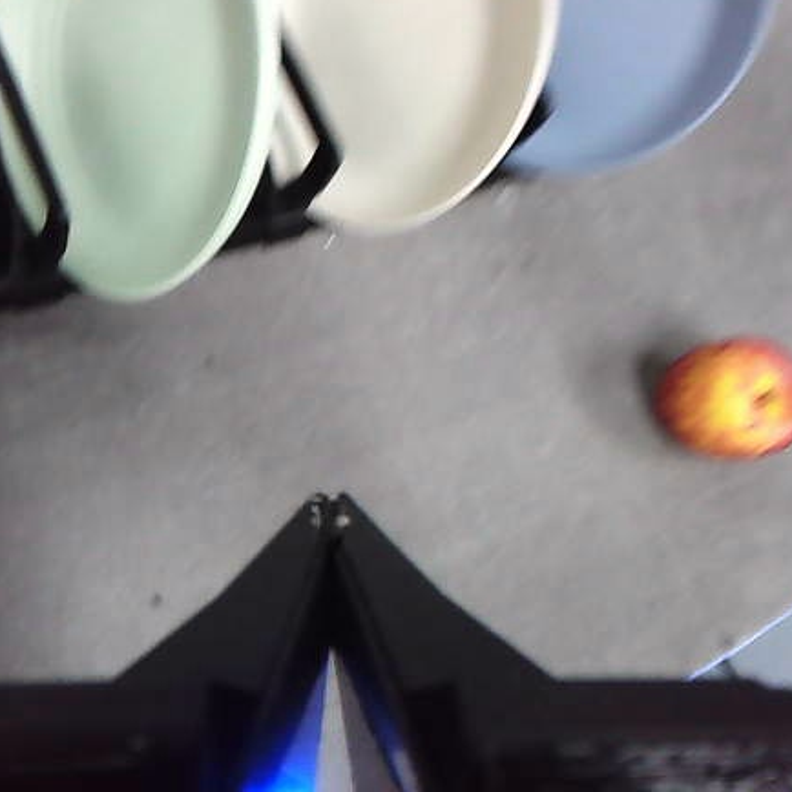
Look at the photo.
What's the planar correction from the current tool axis to the green plate near 130,95? Round it.
Left 9 centimeters; up 5 centimeters

Measured only along the gripper's pointing direction, how far away from the fingertips is the green plate near 130,95? Round it.
Approx. 29 centimeters

How far ahead of the fingertips, along the approach axis, is the apple near 734,398? Round it.
Approx. 31 centimeters

What lateral correction lines the TCP up with the apple near 734,398? Round it.
Right 22 centimeters

